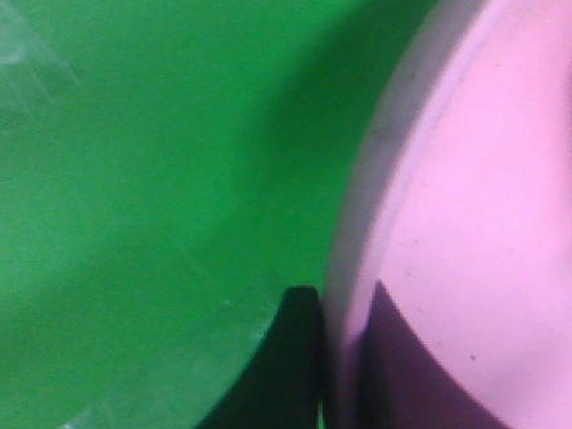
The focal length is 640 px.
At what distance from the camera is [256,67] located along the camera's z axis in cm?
19.8

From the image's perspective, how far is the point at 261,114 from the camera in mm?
203

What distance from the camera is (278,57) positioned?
20.0cm

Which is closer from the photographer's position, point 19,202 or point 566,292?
point 566,292

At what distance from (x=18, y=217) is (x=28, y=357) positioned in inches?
1.61

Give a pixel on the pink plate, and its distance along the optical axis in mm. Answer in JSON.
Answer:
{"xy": [474, 263], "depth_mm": 129}

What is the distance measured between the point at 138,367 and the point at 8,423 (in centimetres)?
3.8

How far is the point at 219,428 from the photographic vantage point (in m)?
0.07

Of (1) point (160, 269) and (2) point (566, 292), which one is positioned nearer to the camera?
(2) point (566, 292)

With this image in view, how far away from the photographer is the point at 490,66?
0.379 feet

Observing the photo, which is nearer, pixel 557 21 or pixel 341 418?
pixel 341 418

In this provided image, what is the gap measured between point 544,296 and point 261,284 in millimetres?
101

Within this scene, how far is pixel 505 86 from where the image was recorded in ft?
0.39

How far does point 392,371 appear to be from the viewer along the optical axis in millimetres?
86

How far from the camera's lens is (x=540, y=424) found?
0.15 meters

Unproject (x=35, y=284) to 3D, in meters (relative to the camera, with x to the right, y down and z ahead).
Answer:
(-0.070, 0.019, 0.189)

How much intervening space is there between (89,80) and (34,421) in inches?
3.97

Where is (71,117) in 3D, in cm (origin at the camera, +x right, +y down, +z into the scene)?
(-6.0, -2.7, 18.2)
